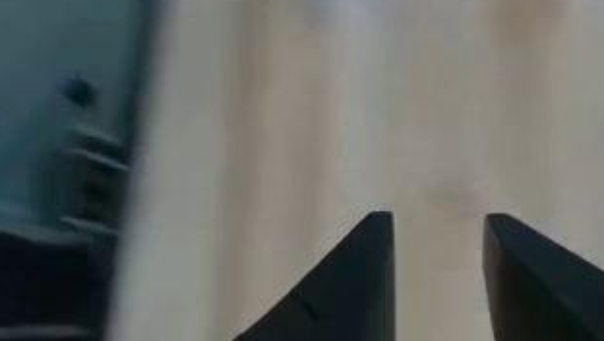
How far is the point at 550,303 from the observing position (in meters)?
0.07

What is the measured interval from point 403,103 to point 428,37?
4.2cm

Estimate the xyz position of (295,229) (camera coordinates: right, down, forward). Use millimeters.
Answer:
(-2, 34, 374)

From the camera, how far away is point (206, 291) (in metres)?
0.39

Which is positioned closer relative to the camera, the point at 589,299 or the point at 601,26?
the point at 589,299

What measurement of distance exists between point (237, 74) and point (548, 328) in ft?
1.18

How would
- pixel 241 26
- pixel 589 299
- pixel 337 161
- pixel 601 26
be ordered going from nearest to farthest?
pixel 589 299 → pixel 601 26 → pixel 337 161 → pixel 241 26

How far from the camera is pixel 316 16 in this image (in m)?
0.40

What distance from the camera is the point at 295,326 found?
68mm

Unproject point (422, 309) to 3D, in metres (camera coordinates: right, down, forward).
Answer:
(0.064, 0.072, 0.327)

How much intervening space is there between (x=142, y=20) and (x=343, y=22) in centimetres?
16.4

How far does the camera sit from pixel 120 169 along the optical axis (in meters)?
0.42

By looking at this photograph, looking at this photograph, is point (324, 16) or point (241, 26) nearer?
point (324, 16)

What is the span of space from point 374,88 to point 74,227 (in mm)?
193

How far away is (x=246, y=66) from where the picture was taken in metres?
0.42

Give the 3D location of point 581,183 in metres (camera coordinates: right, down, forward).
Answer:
(0.141, 0.007, 0.302)

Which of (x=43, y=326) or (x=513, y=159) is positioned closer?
(x=513, y=159)

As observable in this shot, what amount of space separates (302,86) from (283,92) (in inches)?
0.54

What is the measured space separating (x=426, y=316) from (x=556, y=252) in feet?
0.82

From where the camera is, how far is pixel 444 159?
0.34m

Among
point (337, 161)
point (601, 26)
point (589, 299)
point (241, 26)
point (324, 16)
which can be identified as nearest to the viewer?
point (589, 299)

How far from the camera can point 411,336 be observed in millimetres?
327

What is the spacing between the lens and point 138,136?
0.44 m
